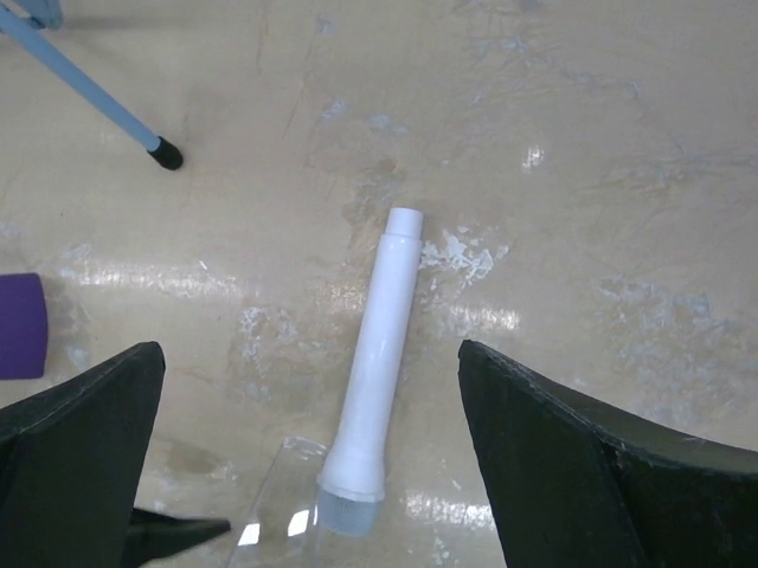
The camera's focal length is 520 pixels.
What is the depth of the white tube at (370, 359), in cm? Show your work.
Physical size ≈ 23.0 cm
Endpoints: (344, 533), (393, 208)
Apparent size = sqrt((393 - 344)^2 + (533 - 208)^2) = 329 px
Distance from the camera = focal length * physical size / apparent size = 520 * 23.0 / 329 = 36.4 cm
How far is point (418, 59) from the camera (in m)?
0.394
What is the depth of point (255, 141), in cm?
41.7
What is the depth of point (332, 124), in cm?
40.5
